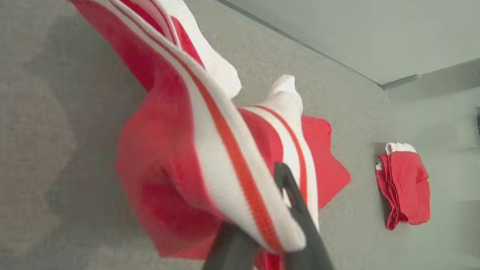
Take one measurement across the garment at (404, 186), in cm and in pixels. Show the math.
Real span ≈ 15.6 cm
Endpoints: (395, 143), (412, 224)
Span in pixels = √((412 - 395)² + (224 - 143)²) = 83 px
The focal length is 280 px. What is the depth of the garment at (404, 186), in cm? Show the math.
Depth = focal length × real span / span in pixels = 280 × 15.6 / 83 = 52.6 cm
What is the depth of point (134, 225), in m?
0.224
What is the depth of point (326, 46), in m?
0.936
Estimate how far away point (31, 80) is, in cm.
19.2
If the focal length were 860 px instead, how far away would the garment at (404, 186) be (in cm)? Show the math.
Depth = focal length × real span / span in pixels = 860 × 15.6 / 83 = 161.6 cm
